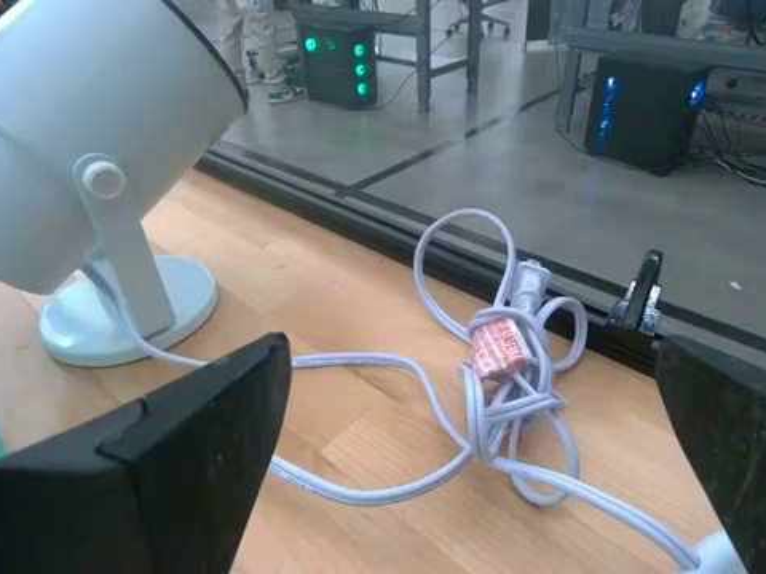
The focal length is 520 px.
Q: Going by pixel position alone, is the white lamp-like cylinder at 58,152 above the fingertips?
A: yes
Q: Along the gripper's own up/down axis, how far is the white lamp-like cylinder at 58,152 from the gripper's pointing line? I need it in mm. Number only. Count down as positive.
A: -32
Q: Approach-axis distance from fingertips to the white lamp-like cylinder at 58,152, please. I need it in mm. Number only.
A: 146
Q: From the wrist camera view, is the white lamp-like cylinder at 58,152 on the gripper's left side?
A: yes
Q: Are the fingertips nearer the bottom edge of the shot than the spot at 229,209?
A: yes
